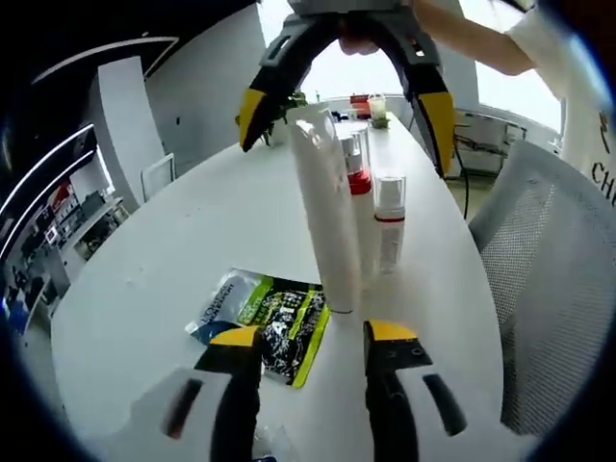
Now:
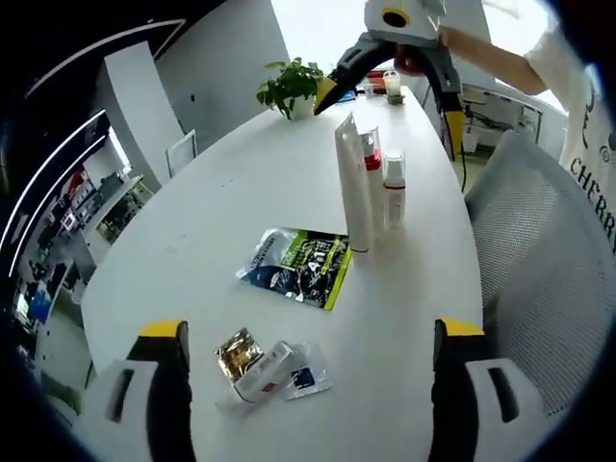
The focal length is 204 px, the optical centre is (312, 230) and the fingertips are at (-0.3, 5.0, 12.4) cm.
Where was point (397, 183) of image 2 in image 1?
[393, 213]
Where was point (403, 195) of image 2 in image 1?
[402, 231]
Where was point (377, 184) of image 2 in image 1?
[366, 215]
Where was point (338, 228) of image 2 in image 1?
[312, 276]
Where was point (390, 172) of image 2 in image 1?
[384, 198]
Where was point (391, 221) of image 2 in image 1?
[383, 266]
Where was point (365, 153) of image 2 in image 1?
[348, 169]
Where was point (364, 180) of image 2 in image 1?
[347, 210]
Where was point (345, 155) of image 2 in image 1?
[314, 166]
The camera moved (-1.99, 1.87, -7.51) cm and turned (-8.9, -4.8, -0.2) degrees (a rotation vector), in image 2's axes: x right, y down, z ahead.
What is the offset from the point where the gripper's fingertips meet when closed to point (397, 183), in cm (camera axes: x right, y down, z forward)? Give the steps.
Same point in image 1: (393, 213)
Lens distortion: too large to triangulate
Depth ≈ 23.4 cm
Right of the camera ≈ 10.6 cm
Down from the camera ≈ -5.9 cm
From the fingertips = (right, down, depth) − fingertips = (10.6, -5.9, 23.4) − (-0.3, 5.0, 12.4) = (10.9, -10.9, 11.0) cm
Between the fingers? no
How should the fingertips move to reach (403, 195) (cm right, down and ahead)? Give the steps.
Same point in image 1: (402, 231)
Lens distortion: too large to triangulate
Depth ≈ 24.6 cm
Right of the camera ≈ 12.0 cm
Down from the camera ≈ -4.5 cm
From the fingertips = (right, down, depth) − fingertips = (12.0, -4.5, 24.6) − (-0.3, 5.0, 12.4) = (12.3, -9.5, 12.2) cm
Between the fingers? no
